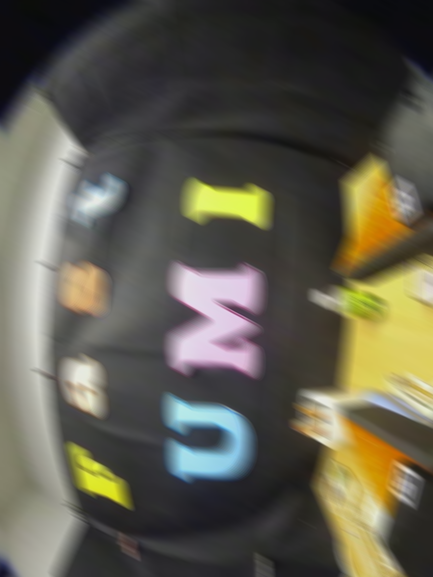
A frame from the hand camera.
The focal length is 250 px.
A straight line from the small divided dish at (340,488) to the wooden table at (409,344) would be 0.497m long.
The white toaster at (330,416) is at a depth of 0.428m.
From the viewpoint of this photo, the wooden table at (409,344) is 0.352m away.
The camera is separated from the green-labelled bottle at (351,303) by 0.457m.
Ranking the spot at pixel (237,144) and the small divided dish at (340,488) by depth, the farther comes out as the spot at pixel (237,144).
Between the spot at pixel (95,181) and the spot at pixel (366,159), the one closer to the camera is the spot at pixel (366,159).
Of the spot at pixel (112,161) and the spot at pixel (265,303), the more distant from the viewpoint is the spot at pixel (112,161).
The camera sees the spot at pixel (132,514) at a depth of 0.671m.
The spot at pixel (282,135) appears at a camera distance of 0.845m.
